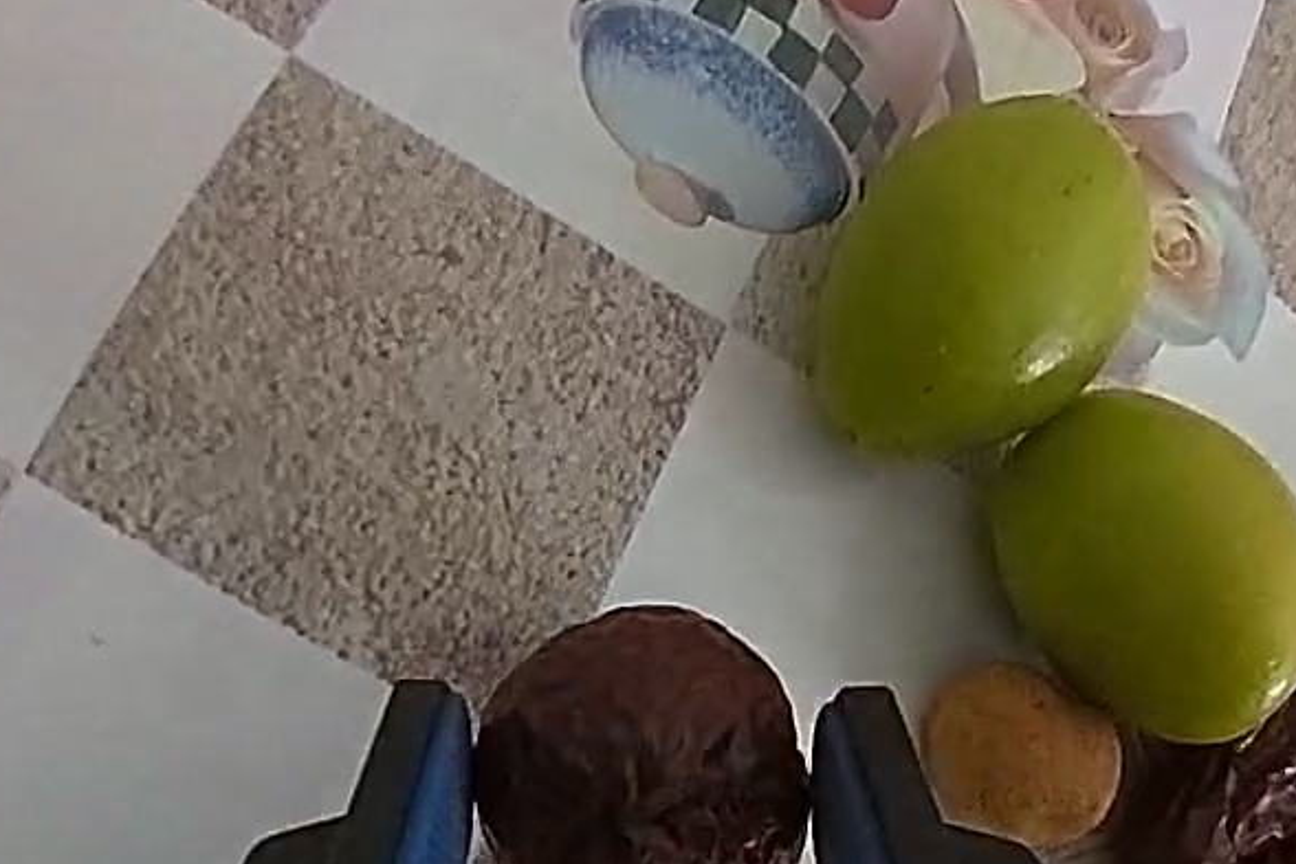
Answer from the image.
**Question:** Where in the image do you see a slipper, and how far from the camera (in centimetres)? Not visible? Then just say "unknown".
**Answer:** unknown

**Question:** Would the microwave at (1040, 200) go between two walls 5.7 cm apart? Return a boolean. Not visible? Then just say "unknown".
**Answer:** unknown

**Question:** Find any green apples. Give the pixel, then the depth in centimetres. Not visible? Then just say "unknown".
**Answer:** (973, 280), 15.6 cm

